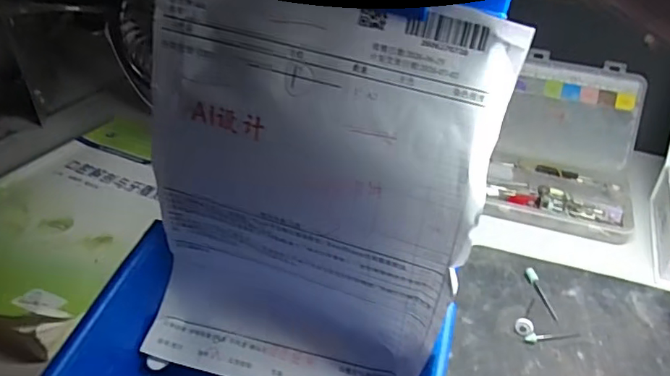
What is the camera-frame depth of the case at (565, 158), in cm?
53.2
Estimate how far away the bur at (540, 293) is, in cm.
41.3
